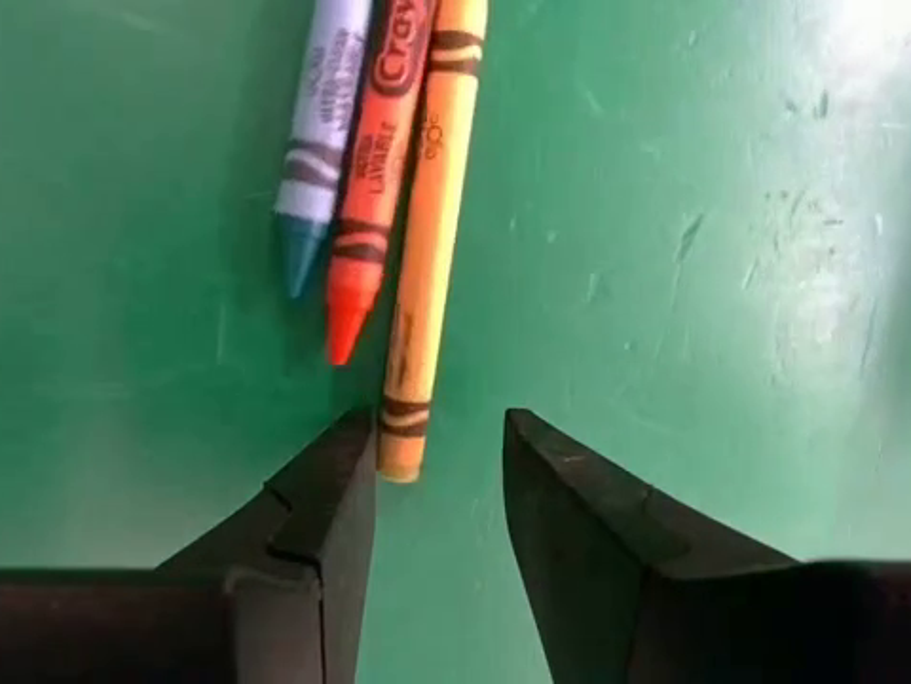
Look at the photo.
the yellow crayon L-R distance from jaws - left 0.5 centimeters
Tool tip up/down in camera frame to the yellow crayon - up
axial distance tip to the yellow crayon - 0.6 centimeters
